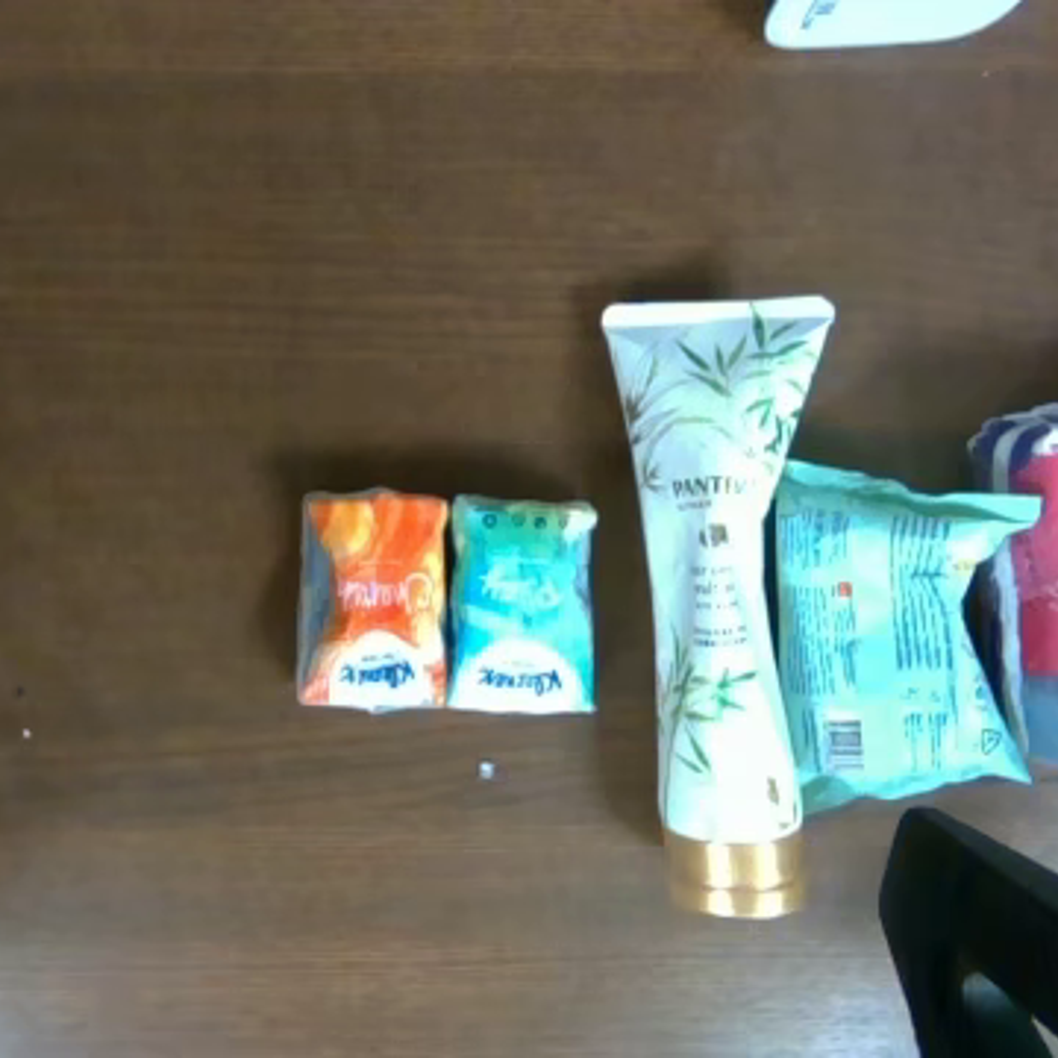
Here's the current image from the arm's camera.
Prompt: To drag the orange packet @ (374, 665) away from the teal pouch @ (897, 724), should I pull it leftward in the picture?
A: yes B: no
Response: A

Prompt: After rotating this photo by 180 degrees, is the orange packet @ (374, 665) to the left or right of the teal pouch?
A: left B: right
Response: B

